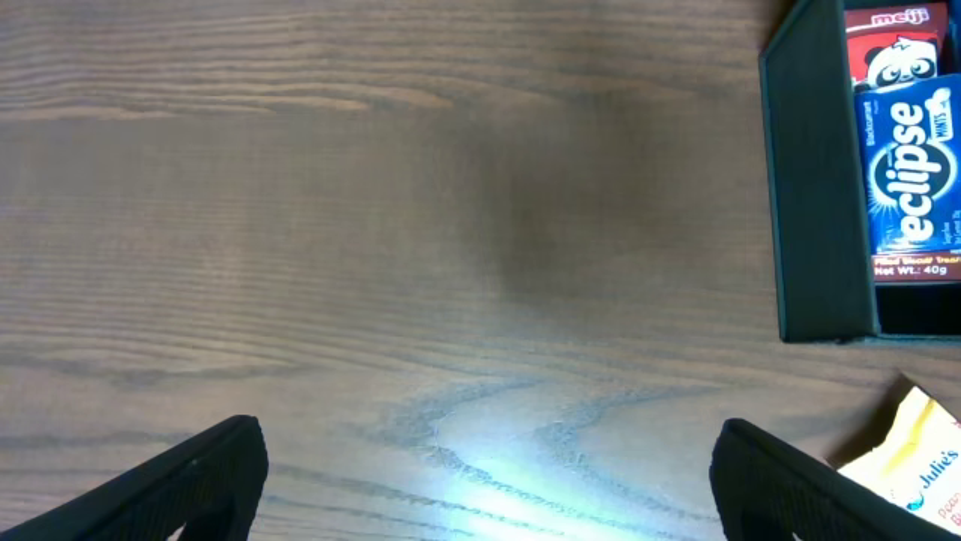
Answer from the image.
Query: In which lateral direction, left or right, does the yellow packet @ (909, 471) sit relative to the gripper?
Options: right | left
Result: right
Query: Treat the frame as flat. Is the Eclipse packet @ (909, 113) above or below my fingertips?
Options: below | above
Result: above
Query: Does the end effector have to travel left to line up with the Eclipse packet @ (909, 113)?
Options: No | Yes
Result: No
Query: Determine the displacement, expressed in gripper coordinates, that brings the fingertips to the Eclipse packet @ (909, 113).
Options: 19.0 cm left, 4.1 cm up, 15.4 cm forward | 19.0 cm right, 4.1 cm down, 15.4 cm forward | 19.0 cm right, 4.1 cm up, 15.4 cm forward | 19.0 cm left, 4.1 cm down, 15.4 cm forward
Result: 19.0 cm right, 4.1 cm up, 15.4 cm forward
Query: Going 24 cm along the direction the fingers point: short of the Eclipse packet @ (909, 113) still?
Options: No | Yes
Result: No
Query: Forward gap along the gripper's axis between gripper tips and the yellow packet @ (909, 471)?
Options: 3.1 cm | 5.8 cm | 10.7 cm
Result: 10.7 cm
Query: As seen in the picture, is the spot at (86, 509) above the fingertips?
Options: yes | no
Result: no
